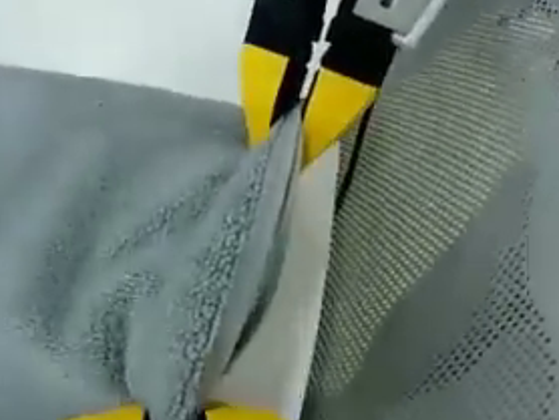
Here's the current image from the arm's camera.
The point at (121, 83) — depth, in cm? 21.6 cm
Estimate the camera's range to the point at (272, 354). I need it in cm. 17.2 cm
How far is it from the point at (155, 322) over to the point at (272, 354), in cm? 6.2 cm
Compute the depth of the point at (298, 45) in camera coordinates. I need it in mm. 170 mm
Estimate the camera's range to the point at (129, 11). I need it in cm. 28.2 cm
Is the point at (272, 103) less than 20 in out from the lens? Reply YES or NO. YES
